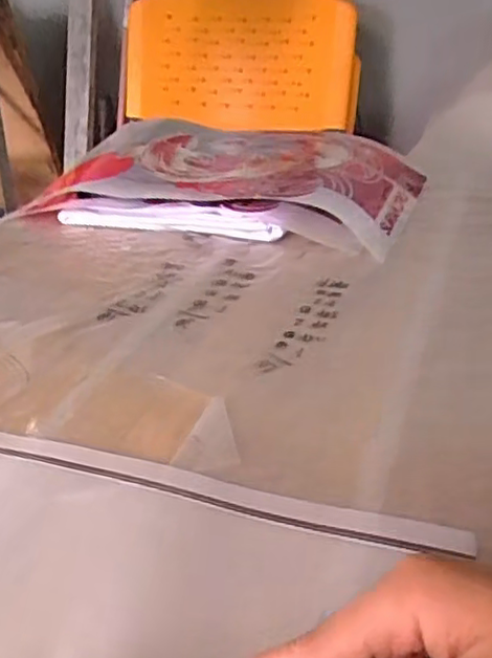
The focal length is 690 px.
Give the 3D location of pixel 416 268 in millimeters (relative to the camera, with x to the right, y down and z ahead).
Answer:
(149, -53, 606)

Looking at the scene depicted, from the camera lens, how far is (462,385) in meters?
0.45

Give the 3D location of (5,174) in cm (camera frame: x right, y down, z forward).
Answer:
(-49.9, -32.1, 141.6)

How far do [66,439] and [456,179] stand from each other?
0.59 meters

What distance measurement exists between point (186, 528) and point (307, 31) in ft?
3.87

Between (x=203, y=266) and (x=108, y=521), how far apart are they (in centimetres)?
30.6

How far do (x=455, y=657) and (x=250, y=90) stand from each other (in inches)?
51.39

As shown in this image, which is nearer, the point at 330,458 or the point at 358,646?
the point at 358,646

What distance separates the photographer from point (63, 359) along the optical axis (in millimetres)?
498

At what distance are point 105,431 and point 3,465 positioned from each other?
6.2cm

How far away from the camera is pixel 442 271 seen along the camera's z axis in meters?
0.60

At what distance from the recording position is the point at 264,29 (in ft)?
4.51

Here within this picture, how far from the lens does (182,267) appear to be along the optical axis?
2.069ft

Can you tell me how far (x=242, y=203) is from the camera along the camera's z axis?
652 millimetres

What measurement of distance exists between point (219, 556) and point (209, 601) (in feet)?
0.08

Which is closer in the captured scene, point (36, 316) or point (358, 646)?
point (358, 646)

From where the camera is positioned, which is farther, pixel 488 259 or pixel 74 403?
pixel 488 259

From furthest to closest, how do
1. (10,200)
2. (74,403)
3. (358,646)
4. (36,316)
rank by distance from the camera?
(10,200) > (36,316) > (74,403) > (358,646)

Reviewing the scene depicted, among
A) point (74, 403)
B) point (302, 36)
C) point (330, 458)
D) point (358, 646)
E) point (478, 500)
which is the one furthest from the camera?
point (302, 36)

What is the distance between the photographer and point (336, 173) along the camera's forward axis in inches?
27.52

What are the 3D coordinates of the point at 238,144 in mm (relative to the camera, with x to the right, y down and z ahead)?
(-10, -224, 828)

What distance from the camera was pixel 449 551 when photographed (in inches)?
13.30

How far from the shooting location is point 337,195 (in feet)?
2.15
